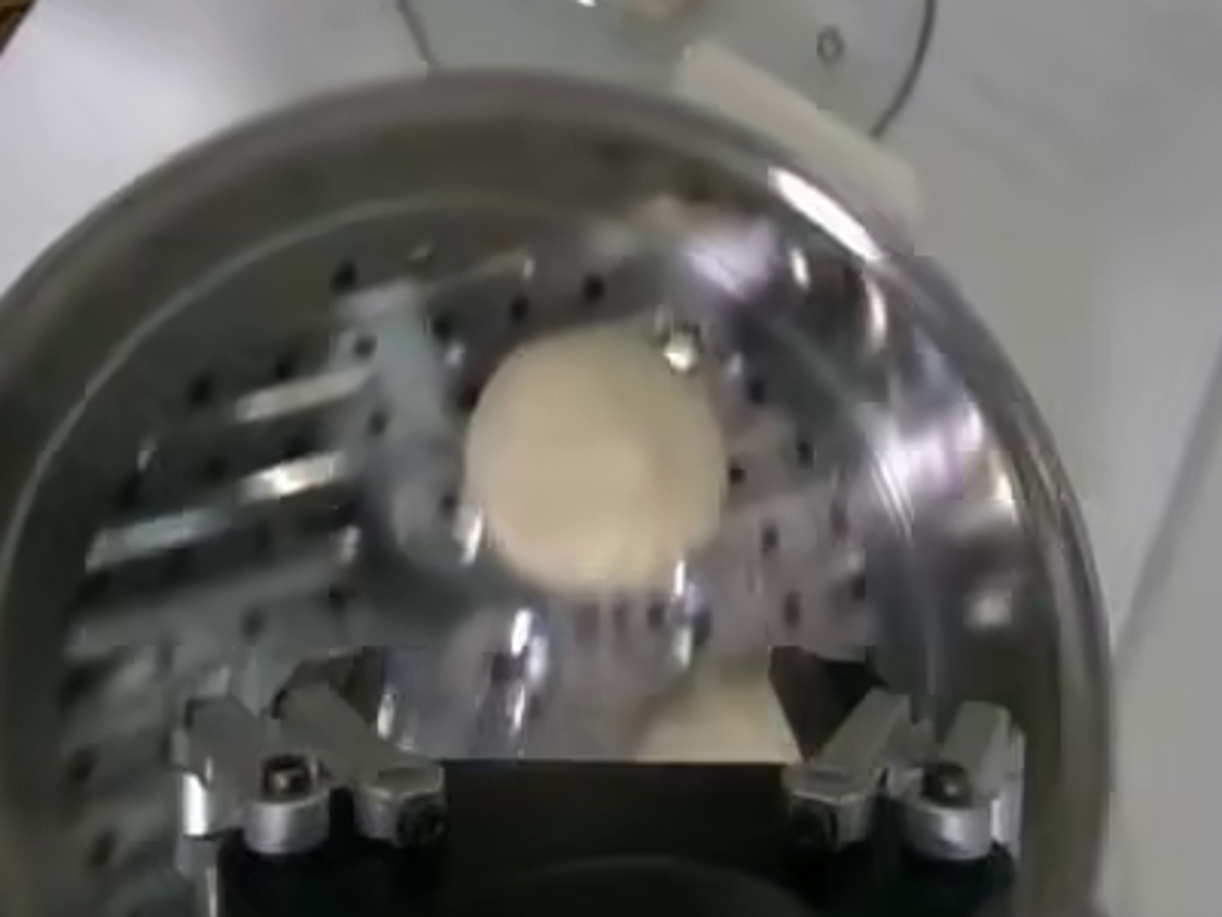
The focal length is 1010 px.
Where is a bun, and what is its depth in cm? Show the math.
Location: (589, 464)
Edge pixels: (595, 327), (595, 592)
Span in pixels = 592 - 327 = 265 px
Real span ≈ 7.3 cm
Distance from the camera = focal length · real span / span in pixels = 1010 · 7.3 / 265 = 27.8 cm
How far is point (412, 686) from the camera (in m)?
0.291
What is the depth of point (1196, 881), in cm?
49.0
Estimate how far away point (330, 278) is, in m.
0.299
